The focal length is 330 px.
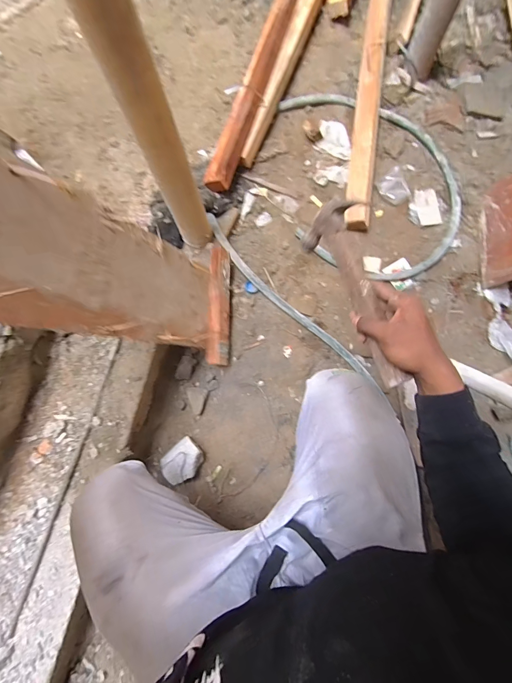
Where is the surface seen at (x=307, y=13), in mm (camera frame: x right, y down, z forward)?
(156, -994, 992)

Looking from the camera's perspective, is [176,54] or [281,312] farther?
[176,54]

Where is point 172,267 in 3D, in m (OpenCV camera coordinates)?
(-0.168, -0.148, 0.658)

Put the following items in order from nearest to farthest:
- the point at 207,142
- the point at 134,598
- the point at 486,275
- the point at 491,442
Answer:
1. the point at 491,442
2. the point at 134,598
3. the point at 486,275
4. the point at 207,142

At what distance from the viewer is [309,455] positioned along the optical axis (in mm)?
519

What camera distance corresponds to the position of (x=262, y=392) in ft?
2.724

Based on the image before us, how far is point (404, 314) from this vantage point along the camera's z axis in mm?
411

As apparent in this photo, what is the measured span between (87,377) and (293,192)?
71.9 centimetres

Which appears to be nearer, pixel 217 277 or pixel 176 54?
pixel 217 277

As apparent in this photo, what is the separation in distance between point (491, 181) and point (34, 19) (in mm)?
1504

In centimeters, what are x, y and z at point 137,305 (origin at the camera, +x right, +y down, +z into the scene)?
(-20.5, -6.3, 56.5)

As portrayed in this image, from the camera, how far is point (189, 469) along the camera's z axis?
0.750 meters

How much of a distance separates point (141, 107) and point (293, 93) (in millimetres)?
735

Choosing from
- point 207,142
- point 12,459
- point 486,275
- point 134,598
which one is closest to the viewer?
point 134,598

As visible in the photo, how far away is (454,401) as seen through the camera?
0.392 metres

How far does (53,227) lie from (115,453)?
0.447 m

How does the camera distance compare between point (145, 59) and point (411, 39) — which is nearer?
point (145, 59)

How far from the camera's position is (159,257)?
2.028 feet

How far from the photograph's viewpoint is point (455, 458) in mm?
386

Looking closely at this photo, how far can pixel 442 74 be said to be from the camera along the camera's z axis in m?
1.026

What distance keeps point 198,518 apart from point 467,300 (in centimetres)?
82.8

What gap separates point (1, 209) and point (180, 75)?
36.59 inches

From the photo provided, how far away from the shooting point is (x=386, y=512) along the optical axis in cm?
45.5
